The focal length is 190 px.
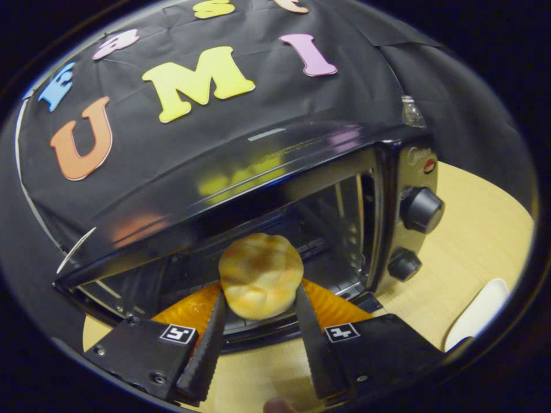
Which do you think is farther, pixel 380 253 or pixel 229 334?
pixel 229 334

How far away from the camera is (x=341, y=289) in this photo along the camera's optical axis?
0.181 m

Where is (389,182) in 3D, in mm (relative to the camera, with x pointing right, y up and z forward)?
(71, 17, 97)

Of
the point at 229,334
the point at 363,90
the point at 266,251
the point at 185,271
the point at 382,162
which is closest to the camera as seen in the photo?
the point at 382,162

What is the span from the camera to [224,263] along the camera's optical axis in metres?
0.123

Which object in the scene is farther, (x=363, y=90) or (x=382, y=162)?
(x=363, y=90)

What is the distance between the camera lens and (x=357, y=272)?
0.575 ft

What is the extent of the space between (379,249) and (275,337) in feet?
0.528

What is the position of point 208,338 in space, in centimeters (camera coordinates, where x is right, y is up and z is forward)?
(-2.9, -7.0, 6.0)

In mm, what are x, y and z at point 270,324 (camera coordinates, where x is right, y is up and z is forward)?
(-2, -154, 169)

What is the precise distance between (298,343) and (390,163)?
0.228 m

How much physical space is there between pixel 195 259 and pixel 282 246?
0.249m

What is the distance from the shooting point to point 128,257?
78 mm

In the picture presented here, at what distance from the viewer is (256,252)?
0.127m

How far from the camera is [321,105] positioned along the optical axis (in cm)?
57.5

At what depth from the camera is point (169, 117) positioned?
1.530 ft

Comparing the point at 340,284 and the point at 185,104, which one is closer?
the point at 340,284

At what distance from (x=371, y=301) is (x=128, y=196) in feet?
2.260

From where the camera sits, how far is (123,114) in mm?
383

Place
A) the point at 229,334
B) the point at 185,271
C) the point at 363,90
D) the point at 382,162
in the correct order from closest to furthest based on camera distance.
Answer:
1. the point at 382,162
2. the point at 229,334
3. the point at 185,271
4. the point at 363,90

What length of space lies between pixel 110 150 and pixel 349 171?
693mm

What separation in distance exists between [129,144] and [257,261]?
0.632m

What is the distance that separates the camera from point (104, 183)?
405 mm
